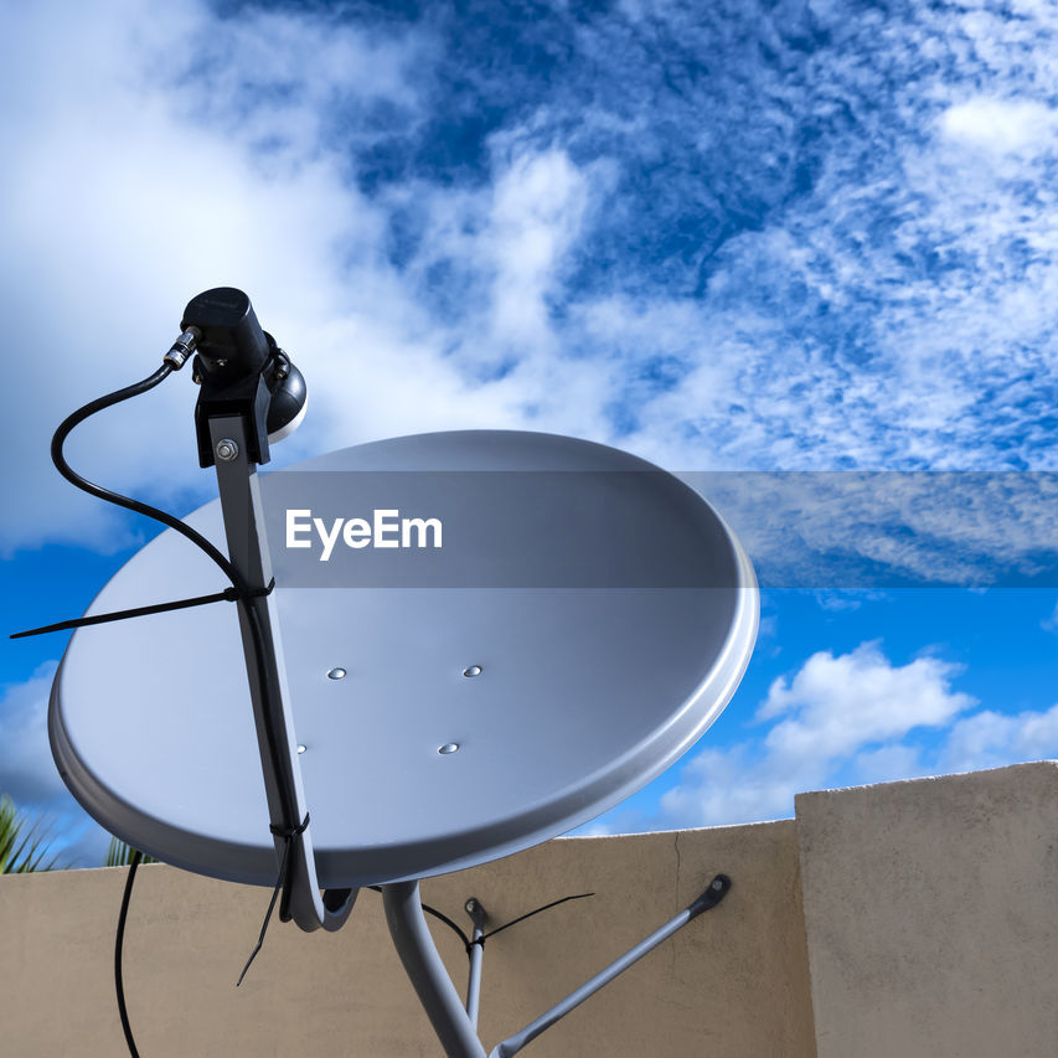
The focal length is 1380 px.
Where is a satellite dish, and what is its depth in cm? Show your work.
Pixel: (417, 665)
Endpoints: (60, 759), (751, 574)
Apparent size = √((751 - 60)² + (759 - 574)²) = 715 px
Actual size ≈ 84.6 cm
Distance = focal length · actual size / apparent size = 1380 · 84.6 / 715 = 163.3 cm
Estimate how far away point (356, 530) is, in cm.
195.9
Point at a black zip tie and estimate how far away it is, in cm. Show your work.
Pixel: (149, 609)
Endpoints: (9, 638), (275, 587)
Apparent size = √((275 - 9)² + (638 - 587)²) = 271 px
Actual size ≈ 24.2 cm
Distance = focal length · actual size / apparent size = 1380 · 24.2 / 271 = 123.2 cm
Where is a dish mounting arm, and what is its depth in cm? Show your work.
Pixel: (272, 684)
Endpoints: (225, 412), (310, 932)
Apparent size = √((310 - 225)² + (932 - 412)²) = 527 px
Actual size ≈ 47.7 cm
Distance = focal length · actual size / apparent size = 1380 · 47.7 / 527 = 124.9 cm
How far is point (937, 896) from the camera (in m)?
1.913
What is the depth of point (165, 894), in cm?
272.5
